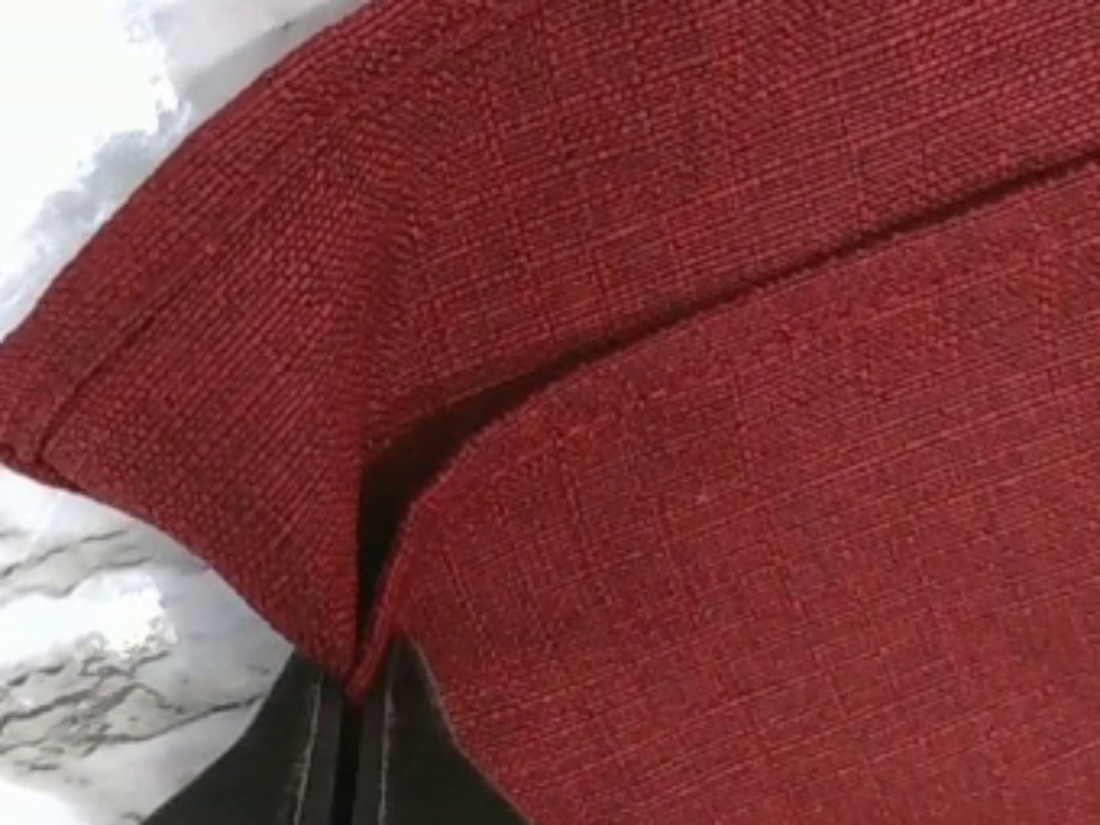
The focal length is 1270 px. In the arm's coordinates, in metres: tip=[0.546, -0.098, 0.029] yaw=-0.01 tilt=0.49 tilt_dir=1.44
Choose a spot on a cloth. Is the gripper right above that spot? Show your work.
Cloth: pixel (826, 312)
Where the gripper would land: (367, 654)
Gap right in the picture ~ 0.051 m
Gap up in the picture ~ 0.042 m
Picture right, in the arm's axes = (cos(yaw), sin(yaw)) = (cos(-0.01), sin(-0.01)) = (1.000, -0.010)
Picture up, in the arm's axes = (-sin(yaw), cos(yaw)) = (0.010, 1.000)
Move = gap right * picture right + gap up * picture up = 0.051 * (1.000, -0.010) + 0.042 * (0.010, 1.000) = (0.051, 0.041) m
Target = tip + move = (0.546, -0.098) + (0.051, 0.041) = (0.597, -0.057) m
Distance to move = sqrt(0.051**2 + 0.041**2) = 0.065 m
Lined up (within 0.02 m)? 0.065 >= 0.02, so no
